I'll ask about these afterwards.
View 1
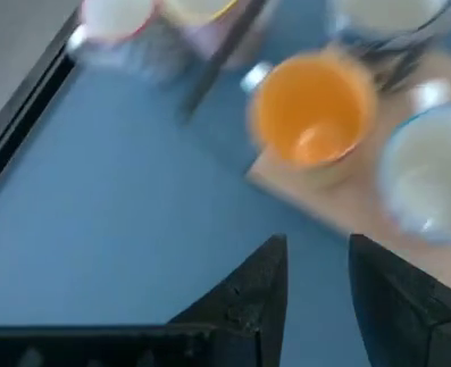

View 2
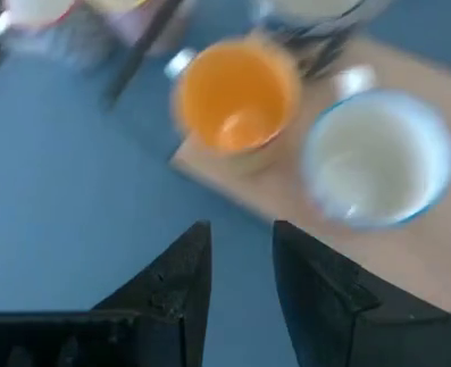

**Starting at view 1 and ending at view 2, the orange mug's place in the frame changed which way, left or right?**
Left

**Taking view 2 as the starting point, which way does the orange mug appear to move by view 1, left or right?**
Right

